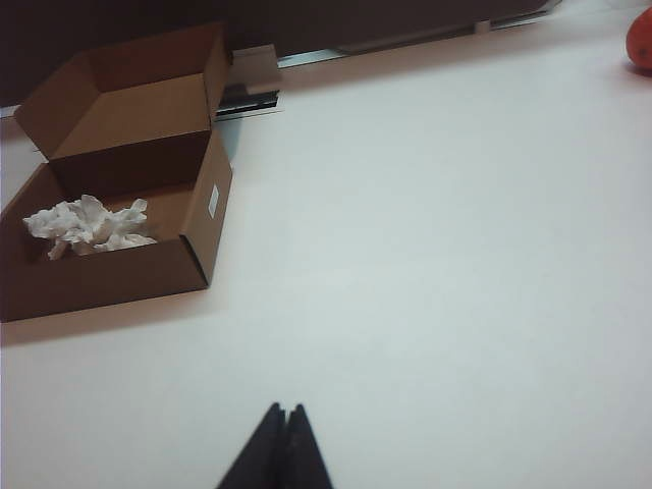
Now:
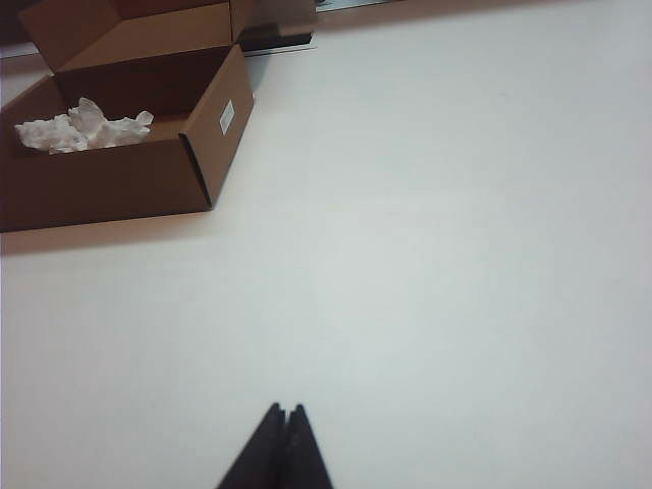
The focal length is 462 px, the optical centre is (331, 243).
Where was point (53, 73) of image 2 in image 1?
[47, 160]
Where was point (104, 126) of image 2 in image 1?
[106, 219]
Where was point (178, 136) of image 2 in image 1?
[179, 236]
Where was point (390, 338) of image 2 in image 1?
[365, 401]
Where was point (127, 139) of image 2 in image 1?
[128, 228]
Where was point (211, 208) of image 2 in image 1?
[208, 286]
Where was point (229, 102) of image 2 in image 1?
[214, 186]
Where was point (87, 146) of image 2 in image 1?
[92, 236]
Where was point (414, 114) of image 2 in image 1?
[373, 183]
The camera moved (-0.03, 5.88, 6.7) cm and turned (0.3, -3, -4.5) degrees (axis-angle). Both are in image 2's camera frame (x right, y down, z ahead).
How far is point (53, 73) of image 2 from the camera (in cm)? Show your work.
Match in image 1: (47, 160)
Lens distortion: small
With the camera's turn undone = (47, 160) rotated by (-0.3, 3, 4.5) degrees = (87, 144)
Disparity in y = 144 - 73 = 71 px
Pixels from centre = 144 - 243 = -99 px
Depth = (focal length · move down - pixels from centre · move ahead) / disparity = (462 · 5.88 - (-99) · 6.7) / 71 = (2716.56 - (-663.3)) / 71 = 3379.86 / 71 = 47.6 cm
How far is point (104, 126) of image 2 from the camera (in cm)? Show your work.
Match in image 1: (106, 219)
Lens distortion: small
With the camera's turn undone = (106, 219) rotated by (-0.3, 3, 4.5) degrees = (138, 206)
Disparity in y = 206 - 126 = 80 px
Pixels from centre = 206 - 243 = -37 px
Depth = (focal length · move down - pixels from centre · move ahead) / disparity = (462 · 5.88 - (-37) · 6.7) / 80 = (2716.56 - (-247.9)) / 80 = 2964.46 / 80 = 37.1 cm
